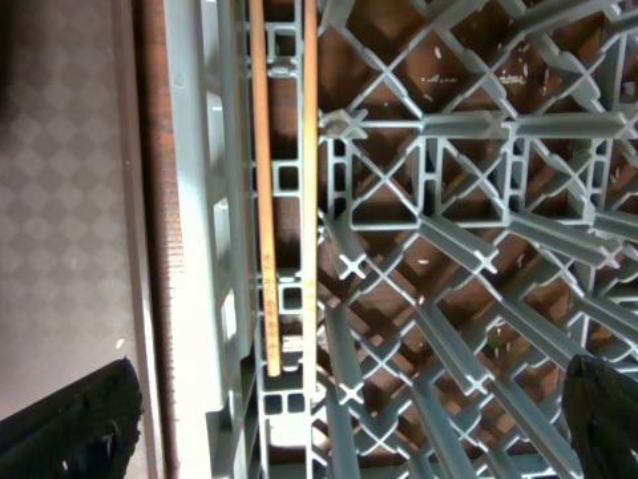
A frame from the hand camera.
The camera depth at the spot at (x=378, y=245) is 9.8 in.
Seen from the camera, the spot at (x=275, y=228) lies at a depth of 9.7 in.
Looking through the camera, the spot at (x=61, y=274) is about 9.8 in away.
Seen from the camera, the spot at (x=238, y=405) lies at a depth of 7.7 in.
Along the camera's viewing axis, the spot at (x=137, y=245) is 9.7 in out.
Going straight from the spot at (x=394, y=81) to the spot at (x=378, y=245) covers 3.5 in.
The camera depth at the spot at (x=394, y=81) is 8.6 in.
